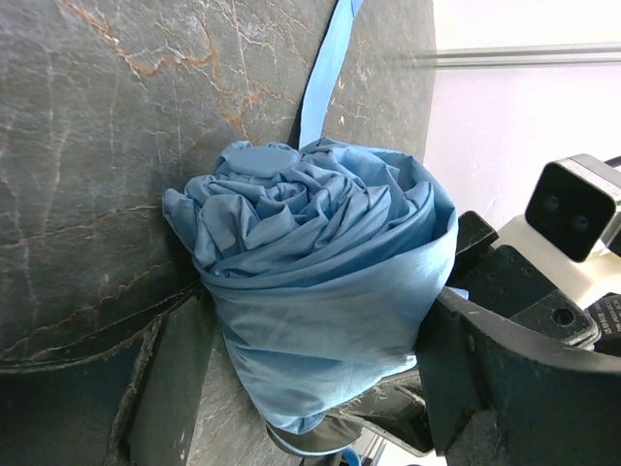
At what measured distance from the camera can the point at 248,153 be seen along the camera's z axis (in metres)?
0.120

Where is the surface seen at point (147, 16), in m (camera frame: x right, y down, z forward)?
(-0.048, -0.063, 0.108)

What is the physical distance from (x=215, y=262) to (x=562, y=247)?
0.180 m

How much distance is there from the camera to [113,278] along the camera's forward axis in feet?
0.355

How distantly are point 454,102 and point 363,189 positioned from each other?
30.39 inches

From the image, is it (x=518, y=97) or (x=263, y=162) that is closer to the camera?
(x=263, y=162)

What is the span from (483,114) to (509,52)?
126mm

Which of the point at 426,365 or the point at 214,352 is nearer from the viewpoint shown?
the point at 426,365

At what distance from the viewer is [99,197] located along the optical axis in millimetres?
101

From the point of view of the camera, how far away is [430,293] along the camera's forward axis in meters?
0.107

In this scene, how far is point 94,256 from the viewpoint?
0.102 m

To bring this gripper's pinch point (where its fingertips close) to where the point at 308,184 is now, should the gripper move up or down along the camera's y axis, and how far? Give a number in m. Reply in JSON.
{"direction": "up", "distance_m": 0.033}

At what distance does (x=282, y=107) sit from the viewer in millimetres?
189

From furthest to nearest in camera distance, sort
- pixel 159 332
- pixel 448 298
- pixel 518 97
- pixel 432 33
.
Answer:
pixel 518 97 → pixel 432 33 → pixel 448 298 → pixel 159 332

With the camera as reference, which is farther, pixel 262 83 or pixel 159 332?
pixel 262 83

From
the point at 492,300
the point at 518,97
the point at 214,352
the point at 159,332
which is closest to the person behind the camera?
the point at 159,332

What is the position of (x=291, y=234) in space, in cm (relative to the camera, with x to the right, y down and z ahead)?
(-0.6, 0.0, 9.8)

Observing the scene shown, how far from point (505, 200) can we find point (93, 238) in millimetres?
752

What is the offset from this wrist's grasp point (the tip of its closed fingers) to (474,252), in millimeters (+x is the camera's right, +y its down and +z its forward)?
(86, -10, 52)

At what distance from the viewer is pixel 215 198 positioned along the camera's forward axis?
0.105m

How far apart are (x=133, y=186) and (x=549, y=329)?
17.2cm

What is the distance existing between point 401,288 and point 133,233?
79 mm

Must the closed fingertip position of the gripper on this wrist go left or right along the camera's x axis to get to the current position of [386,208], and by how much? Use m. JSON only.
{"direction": "right", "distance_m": 0.021}

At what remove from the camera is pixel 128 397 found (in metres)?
0.078

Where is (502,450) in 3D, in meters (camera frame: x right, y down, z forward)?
(0.037, 0.043, 0.075)

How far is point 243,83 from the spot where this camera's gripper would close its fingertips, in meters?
0.086

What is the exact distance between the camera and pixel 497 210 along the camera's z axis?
28.48 inches
